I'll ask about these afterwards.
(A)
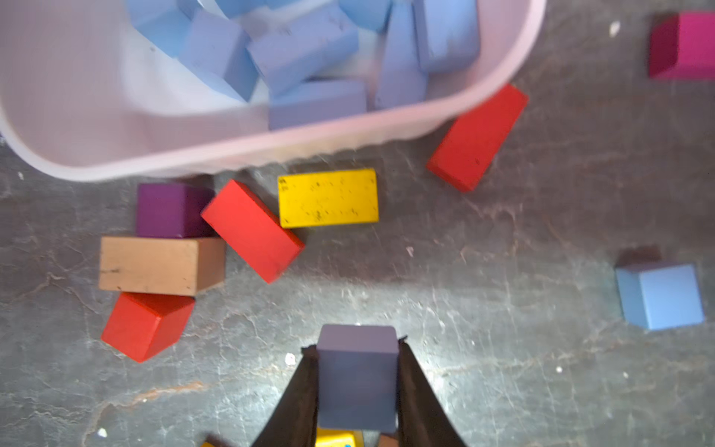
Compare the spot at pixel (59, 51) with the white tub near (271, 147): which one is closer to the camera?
white tub near (271, 147)
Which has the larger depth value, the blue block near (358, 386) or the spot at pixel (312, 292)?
spot at pixel (312, 292)
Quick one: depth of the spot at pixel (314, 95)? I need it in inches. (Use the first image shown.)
6.0
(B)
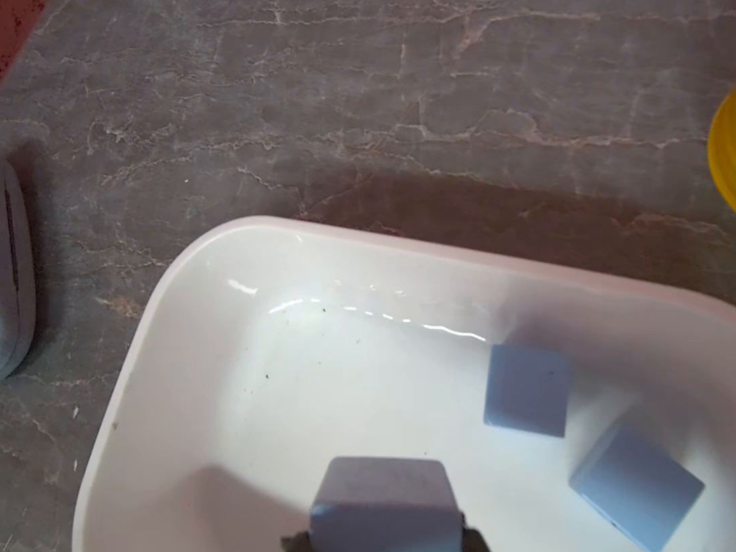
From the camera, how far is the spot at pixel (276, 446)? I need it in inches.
8.9
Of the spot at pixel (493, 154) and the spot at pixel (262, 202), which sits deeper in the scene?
spot at pixel (262, 202)
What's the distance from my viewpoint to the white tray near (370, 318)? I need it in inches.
9.1
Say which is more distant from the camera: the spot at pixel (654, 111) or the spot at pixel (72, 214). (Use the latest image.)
spot at pixel (72, 214)
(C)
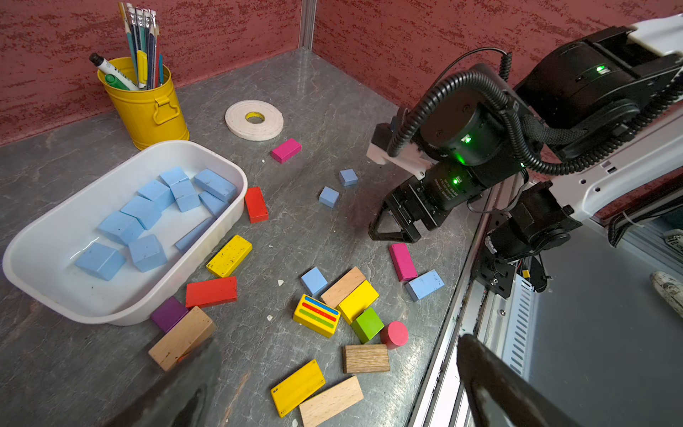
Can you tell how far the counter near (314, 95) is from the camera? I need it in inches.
25.8
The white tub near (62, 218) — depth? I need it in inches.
11.4
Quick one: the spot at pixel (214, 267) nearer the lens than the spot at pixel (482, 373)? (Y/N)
N
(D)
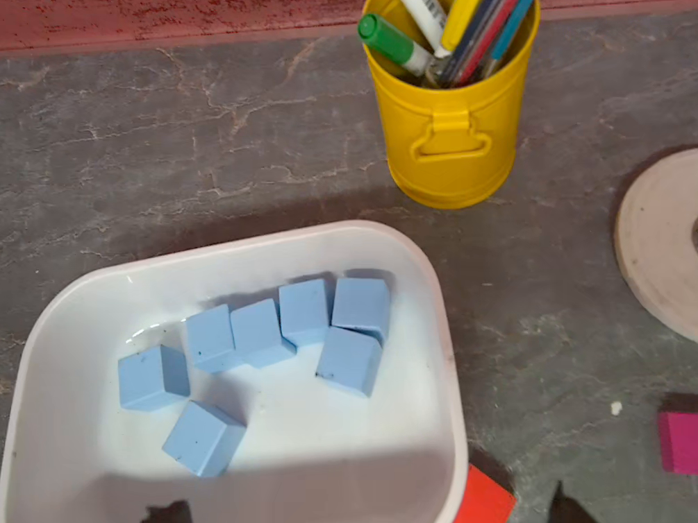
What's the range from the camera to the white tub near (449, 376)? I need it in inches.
8.8
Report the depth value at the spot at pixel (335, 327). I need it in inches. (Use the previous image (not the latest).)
12.5
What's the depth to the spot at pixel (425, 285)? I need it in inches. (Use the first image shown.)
6.3
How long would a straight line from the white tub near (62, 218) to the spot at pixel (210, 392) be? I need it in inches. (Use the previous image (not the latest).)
13.9
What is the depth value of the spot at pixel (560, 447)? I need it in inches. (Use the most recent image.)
10.2
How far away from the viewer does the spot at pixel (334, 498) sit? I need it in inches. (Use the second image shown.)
3.5
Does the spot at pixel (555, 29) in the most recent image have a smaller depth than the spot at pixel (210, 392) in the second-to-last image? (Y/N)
N
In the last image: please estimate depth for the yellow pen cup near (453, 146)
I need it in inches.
10.3
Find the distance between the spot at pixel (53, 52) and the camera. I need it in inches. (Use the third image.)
15.0
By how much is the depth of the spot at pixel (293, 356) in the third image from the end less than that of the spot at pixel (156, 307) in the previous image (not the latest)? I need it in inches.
1.8
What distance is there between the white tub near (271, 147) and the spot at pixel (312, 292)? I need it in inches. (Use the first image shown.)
3.8
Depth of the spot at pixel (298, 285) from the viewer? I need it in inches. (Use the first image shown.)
6.5
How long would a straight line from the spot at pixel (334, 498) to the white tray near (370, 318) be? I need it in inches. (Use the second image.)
5.6
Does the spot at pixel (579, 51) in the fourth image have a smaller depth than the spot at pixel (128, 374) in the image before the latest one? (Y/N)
N
